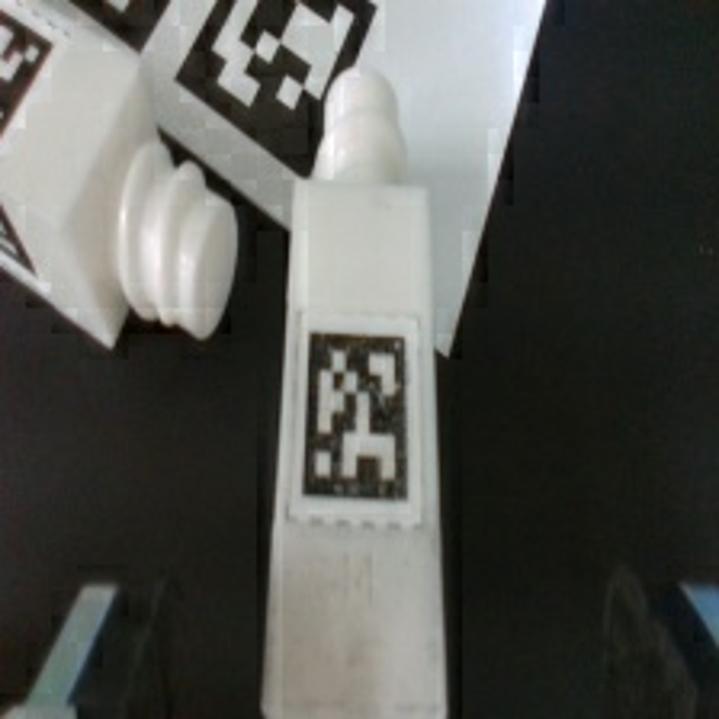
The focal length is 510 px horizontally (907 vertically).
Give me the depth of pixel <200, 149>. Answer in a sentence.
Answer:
The depth of pixel <200, 149> is 15.3 cm.
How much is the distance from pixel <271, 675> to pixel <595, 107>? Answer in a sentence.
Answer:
Pixel <271, 675> and pixel <595, 107> sit about 14.1 cm from each other.
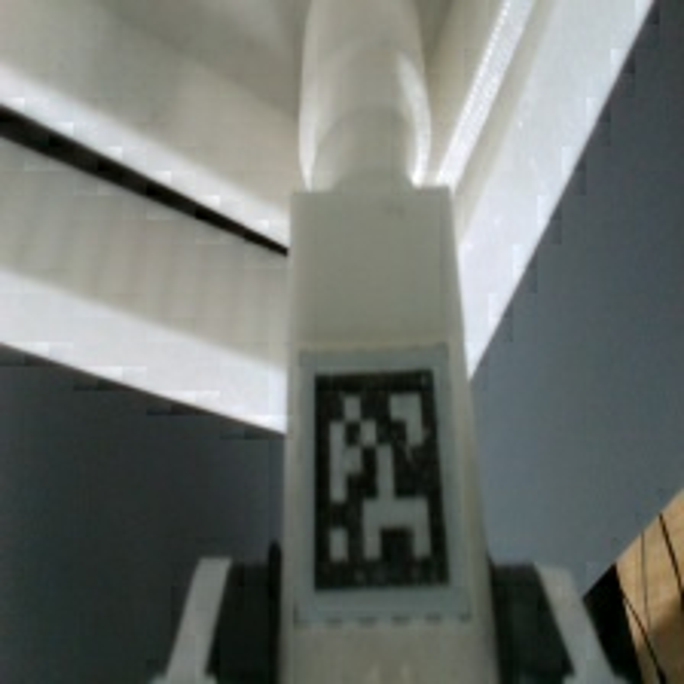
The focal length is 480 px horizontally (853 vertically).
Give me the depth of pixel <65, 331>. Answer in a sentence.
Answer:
The depth of pixel <65, 331> is 14.9 cm.
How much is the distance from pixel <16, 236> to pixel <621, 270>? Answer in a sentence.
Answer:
Pixel <16, 236> and pixel <621, 270> sit about 20.1 cm from each other.
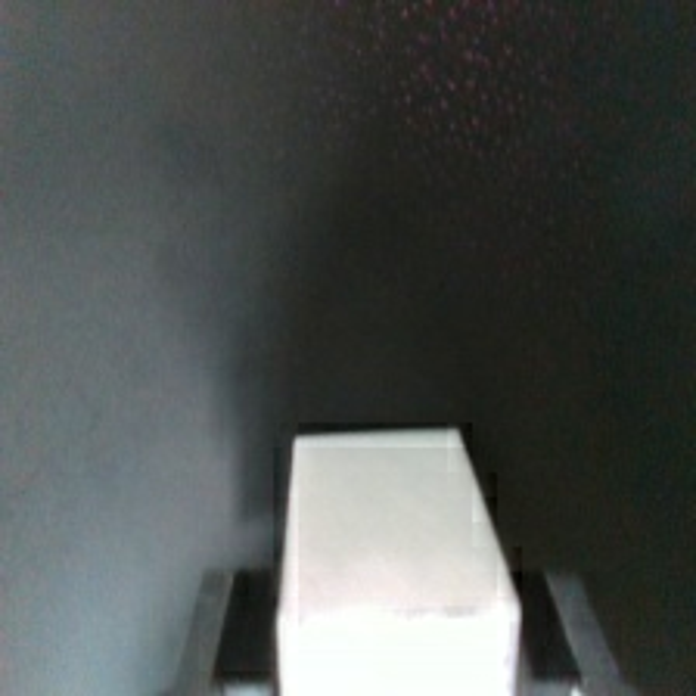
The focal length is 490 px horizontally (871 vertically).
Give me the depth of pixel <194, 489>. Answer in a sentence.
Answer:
The depth of pixel <194, 489> is 9.1 cm.
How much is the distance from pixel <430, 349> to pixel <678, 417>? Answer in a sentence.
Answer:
Pixel <430, 349> and pixel <678, 417> sit about 5.0 cm from each other.
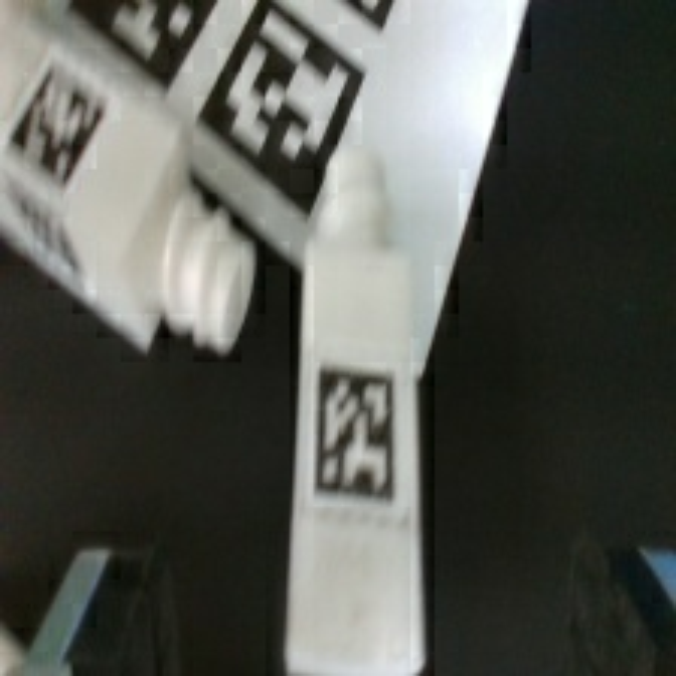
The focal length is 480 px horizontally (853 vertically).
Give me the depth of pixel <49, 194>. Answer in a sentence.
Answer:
The depth of pixel <49, 194> is 13.2 cm.
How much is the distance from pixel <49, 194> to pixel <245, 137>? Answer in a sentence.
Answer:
Pixel <49, 194> and pixel <245, 137> sit about 6.8 cm from each other.
